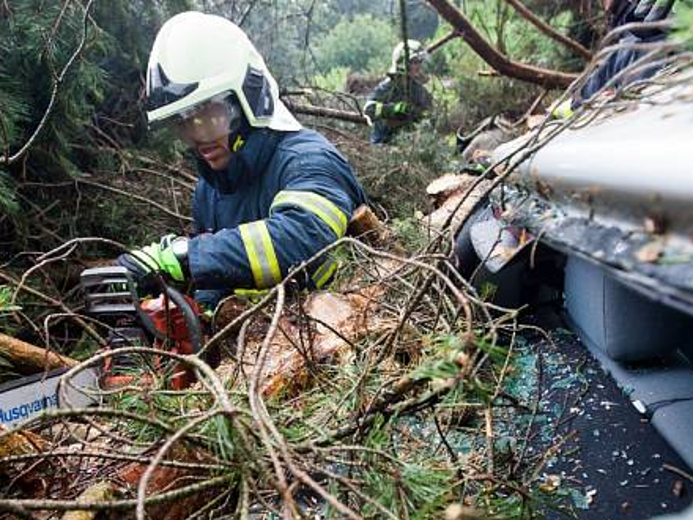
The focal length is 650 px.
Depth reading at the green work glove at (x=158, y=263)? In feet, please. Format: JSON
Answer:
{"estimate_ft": 4.4}
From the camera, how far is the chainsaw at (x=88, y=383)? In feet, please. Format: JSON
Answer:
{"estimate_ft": 3.9}
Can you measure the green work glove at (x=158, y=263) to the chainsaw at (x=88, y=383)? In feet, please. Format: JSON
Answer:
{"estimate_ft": 0.9}
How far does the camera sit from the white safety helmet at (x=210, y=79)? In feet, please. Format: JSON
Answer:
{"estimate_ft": 4.7}
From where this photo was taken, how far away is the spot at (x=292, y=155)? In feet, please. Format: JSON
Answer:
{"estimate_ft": 4.8}
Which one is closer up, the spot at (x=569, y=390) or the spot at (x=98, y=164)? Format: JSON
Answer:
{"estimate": "spot at (x=569, y=390)"}
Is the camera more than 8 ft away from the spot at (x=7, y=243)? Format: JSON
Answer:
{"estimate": false}
